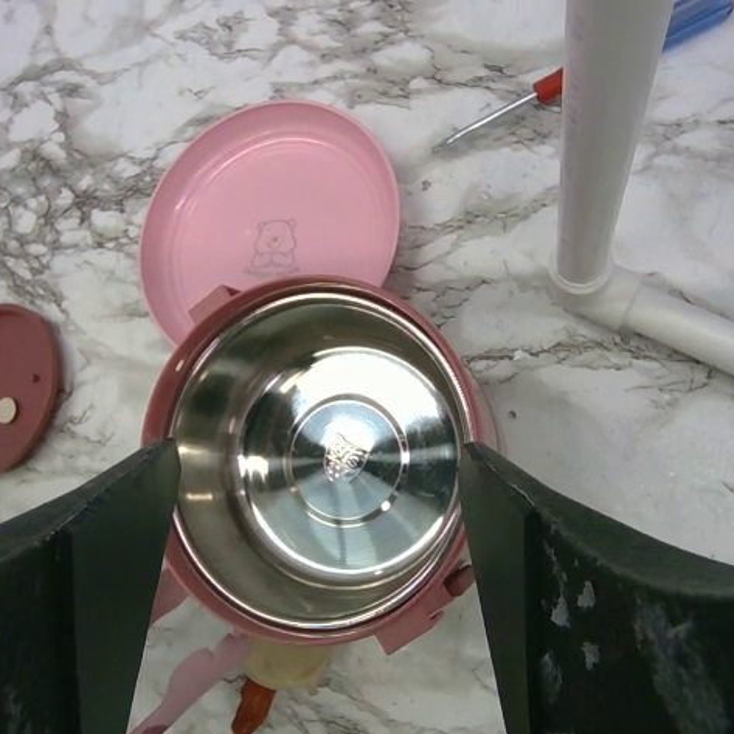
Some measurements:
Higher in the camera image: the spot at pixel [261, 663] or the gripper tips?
In the camera image, the gripper tips appear higher than the spot at pixel [261, 663].
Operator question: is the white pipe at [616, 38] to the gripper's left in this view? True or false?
False.
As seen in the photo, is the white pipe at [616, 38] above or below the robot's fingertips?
The white pipe at [616, 38] appears above the robot's fingertips in the photo.
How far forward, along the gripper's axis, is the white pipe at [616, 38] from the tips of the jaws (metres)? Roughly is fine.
About 0.08 metres along the axis.
